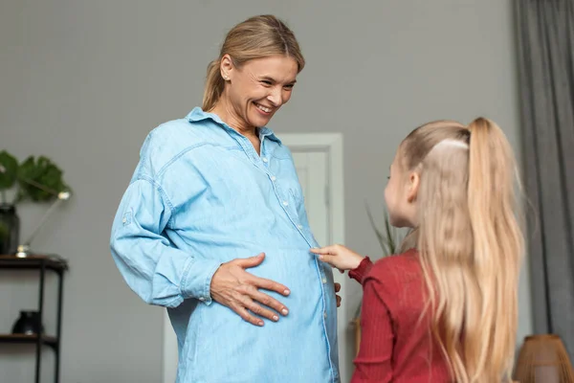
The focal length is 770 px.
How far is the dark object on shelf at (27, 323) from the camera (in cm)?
430.1
